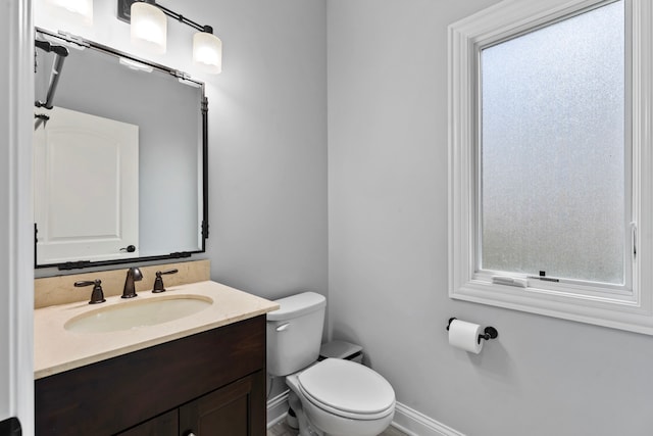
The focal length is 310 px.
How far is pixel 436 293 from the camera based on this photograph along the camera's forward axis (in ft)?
5.35

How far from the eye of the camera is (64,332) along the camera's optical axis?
899mm

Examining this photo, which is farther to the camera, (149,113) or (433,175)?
(433,175)

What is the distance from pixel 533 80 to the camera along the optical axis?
1396 mm

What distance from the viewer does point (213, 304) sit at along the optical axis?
117cm

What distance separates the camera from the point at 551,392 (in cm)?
129

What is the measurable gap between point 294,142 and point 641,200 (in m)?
1.60

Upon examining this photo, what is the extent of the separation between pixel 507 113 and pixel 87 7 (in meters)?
1.76

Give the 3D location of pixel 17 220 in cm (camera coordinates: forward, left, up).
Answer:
(41, 40, 0)

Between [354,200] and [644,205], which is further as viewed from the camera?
[354,200]

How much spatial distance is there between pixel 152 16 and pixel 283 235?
3.89ft

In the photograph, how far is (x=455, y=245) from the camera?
1537 mm

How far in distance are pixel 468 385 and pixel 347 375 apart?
585mm

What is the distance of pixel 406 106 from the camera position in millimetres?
1729

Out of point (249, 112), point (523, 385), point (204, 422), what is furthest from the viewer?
point (249, 112)

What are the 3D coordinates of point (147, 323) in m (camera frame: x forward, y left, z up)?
(1.22, 0.70, -0.41)

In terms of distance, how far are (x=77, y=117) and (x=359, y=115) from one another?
140 cm

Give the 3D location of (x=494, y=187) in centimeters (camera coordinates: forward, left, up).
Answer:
(150, -80, 15)

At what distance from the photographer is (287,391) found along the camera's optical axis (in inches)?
73.7

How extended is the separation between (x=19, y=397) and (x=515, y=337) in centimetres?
159

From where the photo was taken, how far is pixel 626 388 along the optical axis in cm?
114

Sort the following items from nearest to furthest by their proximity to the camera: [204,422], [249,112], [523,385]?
1. [204,422]
2. [523,385]
3. [249,112]

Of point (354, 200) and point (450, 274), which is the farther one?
point (354, 200)
